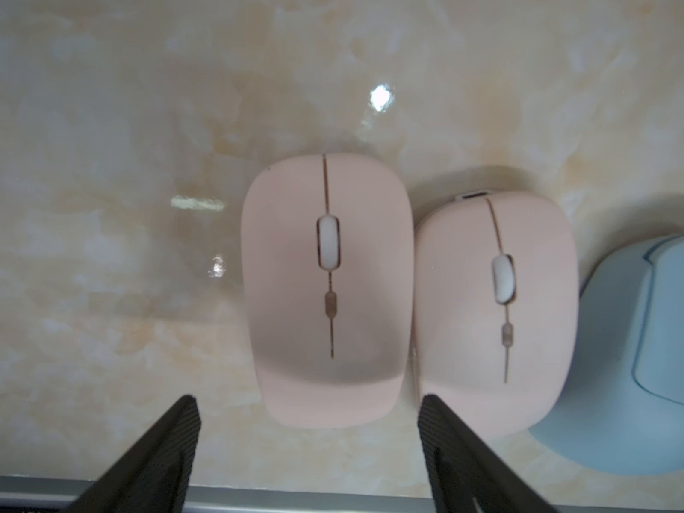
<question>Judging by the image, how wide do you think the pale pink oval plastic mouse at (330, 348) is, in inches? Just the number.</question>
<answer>2.2</answer>
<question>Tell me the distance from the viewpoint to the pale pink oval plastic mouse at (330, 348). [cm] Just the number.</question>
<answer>9.7</answer>
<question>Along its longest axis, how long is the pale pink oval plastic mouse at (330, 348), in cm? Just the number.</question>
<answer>9.8</answer>
